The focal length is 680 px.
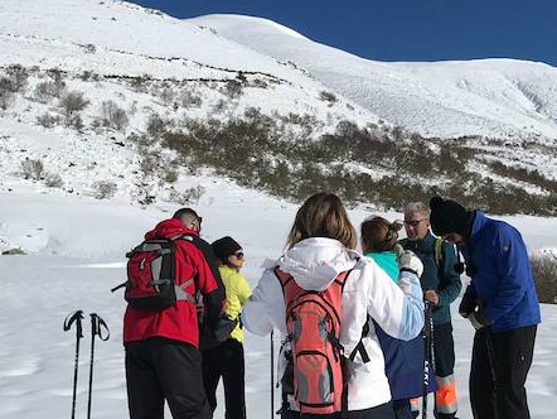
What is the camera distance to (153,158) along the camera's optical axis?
36.2 meters

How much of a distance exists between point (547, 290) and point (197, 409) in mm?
17963

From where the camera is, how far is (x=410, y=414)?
4114 mm

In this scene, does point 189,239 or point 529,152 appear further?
point 529,152

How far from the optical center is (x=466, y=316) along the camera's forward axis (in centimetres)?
487

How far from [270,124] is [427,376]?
42.0 metres

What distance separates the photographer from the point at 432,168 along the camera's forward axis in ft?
149

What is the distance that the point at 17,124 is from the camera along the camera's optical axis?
36708 mm

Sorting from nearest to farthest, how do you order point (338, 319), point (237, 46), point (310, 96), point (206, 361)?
1. point (338, 319)
2. point (206, 361)
3. point (310, 96)
4. point (237, 46)

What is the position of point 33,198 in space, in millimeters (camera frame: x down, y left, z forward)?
(-440, 10198, 28385)

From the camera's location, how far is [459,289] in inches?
203

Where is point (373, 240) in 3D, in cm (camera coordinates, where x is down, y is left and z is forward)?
(19, -57, 408)

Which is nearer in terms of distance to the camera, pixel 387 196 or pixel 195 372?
pixel 195 372

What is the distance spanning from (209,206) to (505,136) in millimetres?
47630

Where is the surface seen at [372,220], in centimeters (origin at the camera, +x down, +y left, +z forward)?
(6, -55, 400)

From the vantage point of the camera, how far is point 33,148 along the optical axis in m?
33.9

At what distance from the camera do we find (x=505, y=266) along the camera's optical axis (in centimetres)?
455

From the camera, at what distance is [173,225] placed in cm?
443

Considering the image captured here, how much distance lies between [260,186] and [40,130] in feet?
39.8

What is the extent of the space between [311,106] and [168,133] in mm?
16193

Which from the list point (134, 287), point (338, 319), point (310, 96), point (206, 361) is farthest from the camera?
point (310, 96)

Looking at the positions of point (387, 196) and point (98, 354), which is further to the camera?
point (387, 196)

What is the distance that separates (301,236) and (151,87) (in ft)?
152
